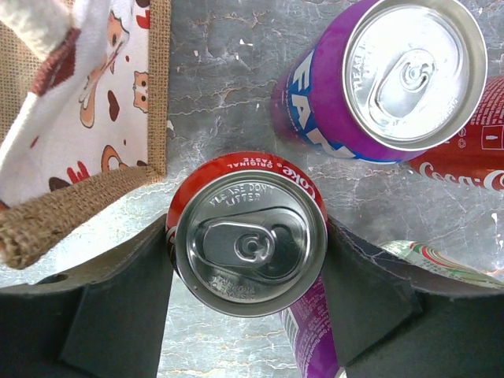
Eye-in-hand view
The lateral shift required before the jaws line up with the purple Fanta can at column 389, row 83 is 50 mm to the right.
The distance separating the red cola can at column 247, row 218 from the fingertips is 35 mm.
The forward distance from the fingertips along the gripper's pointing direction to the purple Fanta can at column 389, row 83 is 15 mm.
